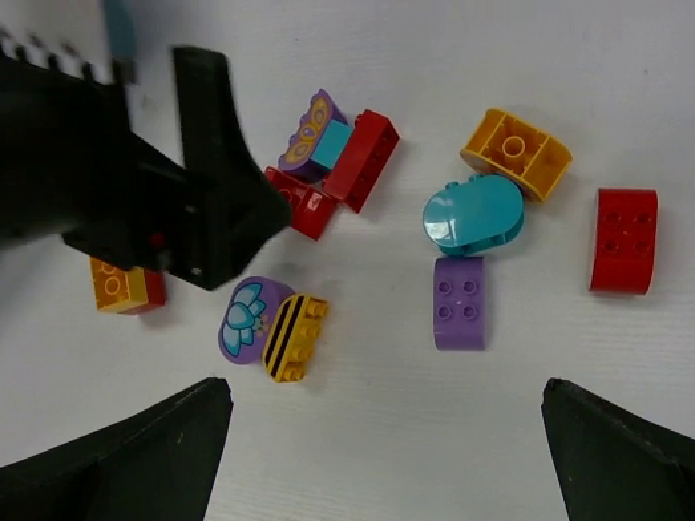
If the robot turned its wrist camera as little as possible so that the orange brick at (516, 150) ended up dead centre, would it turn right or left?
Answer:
Right.
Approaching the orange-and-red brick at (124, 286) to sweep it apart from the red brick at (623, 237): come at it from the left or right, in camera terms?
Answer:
Right.
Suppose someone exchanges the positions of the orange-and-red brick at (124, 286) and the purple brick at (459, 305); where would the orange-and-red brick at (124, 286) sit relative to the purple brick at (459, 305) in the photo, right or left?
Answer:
Right.
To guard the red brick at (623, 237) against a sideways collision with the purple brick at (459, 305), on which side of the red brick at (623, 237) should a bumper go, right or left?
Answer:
Left.
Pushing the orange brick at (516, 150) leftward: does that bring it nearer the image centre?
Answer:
Yes.
